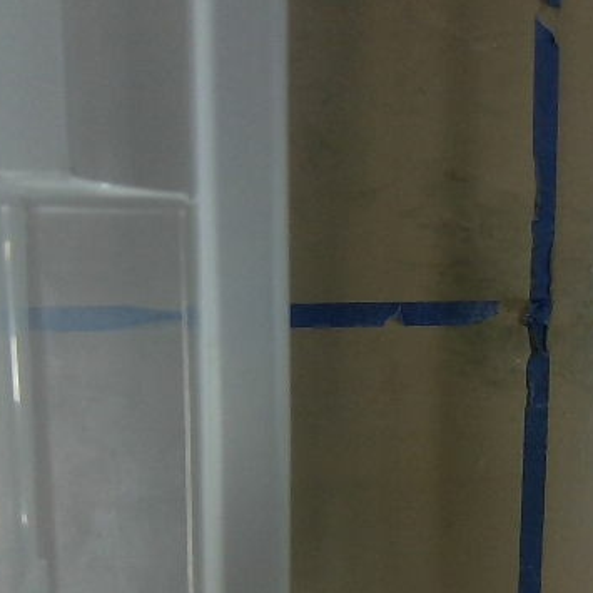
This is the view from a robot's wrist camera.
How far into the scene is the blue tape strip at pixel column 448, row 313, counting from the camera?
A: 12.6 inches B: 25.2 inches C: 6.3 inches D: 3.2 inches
A

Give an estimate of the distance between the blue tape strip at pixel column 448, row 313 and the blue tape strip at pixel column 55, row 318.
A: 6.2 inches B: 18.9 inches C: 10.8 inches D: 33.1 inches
A

